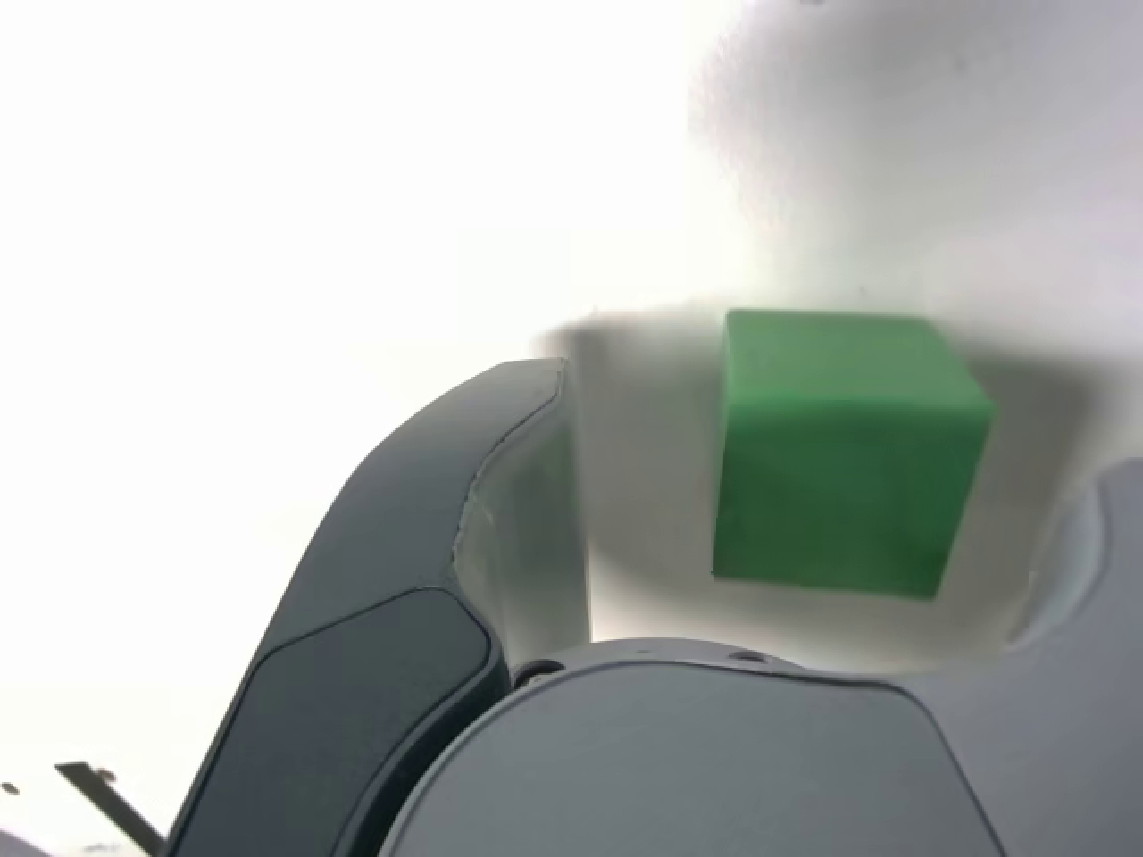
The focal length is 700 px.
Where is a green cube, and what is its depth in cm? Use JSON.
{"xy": [854, 418], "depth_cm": 10.9}
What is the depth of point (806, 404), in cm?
10.9
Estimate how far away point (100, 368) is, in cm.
18.5
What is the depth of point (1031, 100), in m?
0.118
